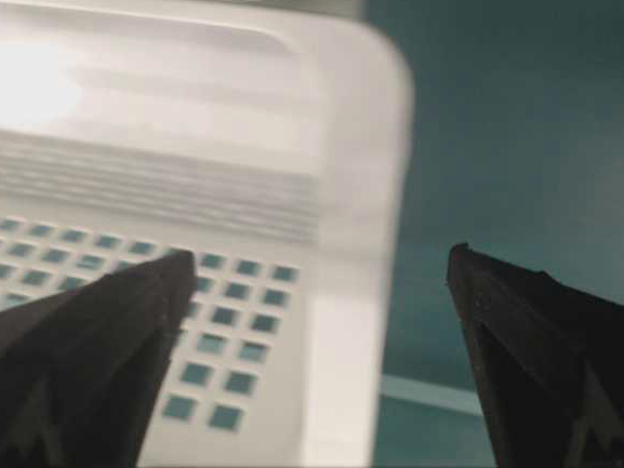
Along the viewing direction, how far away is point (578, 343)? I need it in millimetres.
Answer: 94
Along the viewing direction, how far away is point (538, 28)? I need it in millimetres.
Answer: 239
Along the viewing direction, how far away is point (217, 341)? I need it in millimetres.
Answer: 252
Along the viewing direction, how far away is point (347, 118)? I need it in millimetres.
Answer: 139
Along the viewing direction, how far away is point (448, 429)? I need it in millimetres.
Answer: 327
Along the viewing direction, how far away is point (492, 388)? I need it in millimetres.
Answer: 134
